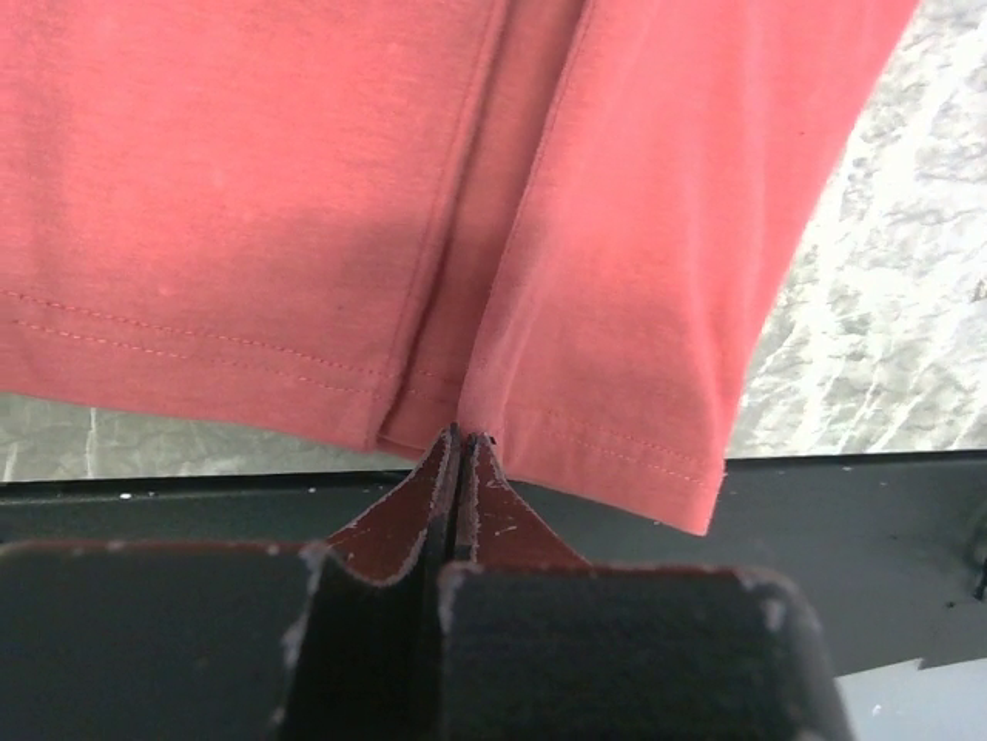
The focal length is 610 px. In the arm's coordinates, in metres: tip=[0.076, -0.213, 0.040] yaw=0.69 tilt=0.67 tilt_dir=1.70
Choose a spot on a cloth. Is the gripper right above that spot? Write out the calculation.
Cloth: at (358, 224)
Spot straight below the gripper: (443, 417)
Error right in the picture ≈ -0.018 m
Error up in the picture ≈ 0.052 m
Picture right, in the arm's axes = (cos(yaw), sin(yaw)) = (cos(0.69), sin(0.69)) = (0.771, 0.637)
Picture up, in the arm's axes = (-sin(yaw), cos(yaw)) = (-0.637, 0.771)
Move = error right × picture right + error up × picture up = -0.018 × (0.771, 0.637) + 0.052 × (-0.637, 0.771) = (-0.047, 0.029) m
Target = tip + move = (0.076, -0.213) + (-0.047, 0.029) = (0.029, -0.184) m
Distance to move = √((-0.047)² + 0.029²) = 0.055 m
Lined up (within 0.02 m)? 0.055 ≥ 0.02, so no
